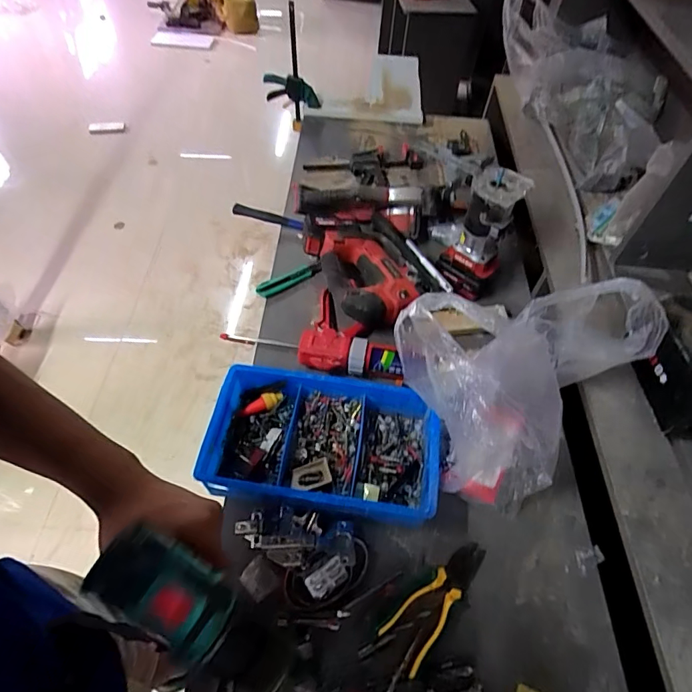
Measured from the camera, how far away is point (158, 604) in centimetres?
28.2

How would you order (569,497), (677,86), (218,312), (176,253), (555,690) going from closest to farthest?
(555,690) → (569,497) → (677,86) → (218,312) → (176,253)

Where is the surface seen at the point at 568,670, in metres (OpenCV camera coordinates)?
(0.294, 0.428, 0.596)

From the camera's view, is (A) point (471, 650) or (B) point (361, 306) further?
(B) point (361, 306)

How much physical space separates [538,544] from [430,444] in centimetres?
21.7

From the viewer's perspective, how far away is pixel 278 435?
73.3cm

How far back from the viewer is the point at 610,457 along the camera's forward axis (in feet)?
2.198

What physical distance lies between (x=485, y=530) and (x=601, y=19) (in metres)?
1.384

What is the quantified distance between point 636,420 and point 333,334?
0.510m

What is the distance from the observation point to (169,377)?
165.5 cm

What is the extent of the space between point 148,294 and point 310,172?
3.548ft

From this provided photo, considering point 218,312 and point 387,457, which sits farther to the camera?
point 218,312

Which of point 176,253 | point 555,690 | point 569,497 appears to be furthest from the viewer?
point 176,253

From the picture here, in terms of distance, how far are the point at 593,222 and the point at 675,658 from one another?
2.446 feet

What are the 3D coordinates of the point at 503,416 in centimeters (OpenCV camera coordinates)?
(20.7, 9.2, 59.2)

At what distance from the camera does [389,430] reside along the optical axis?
2.464ft

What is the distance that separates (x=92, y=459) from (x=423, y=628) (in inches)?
18.80

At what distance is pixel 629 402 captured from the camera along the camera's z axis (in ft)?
2.345

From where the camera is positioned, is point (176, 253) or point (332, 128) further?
point (176, 253)

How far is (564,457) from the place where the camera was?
74.1 cm

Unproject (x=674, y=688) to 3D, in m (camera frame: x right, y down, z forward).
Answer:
(0.371, 0.387, 0.510)

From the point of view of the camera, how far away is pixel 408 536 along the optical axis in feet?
2.228

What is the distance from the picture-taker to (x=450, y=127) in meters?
1.276
